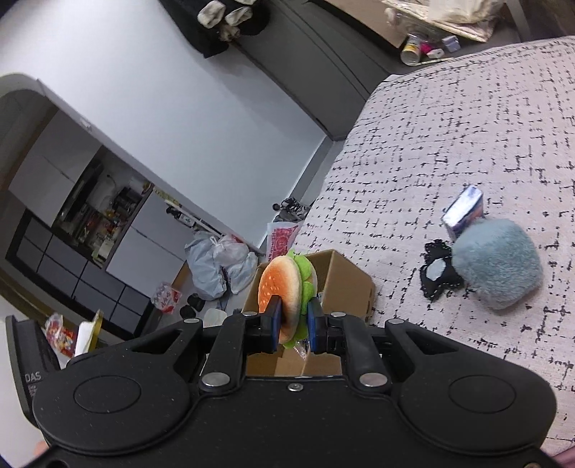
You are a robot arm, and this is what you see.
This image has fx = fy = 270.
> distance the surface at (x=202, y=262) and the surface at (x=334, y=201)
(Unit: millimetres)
I'd say 1208 millimetres.
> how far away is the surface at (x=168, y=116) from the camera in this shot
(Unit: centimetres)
Looks like 115.9 centimetres.
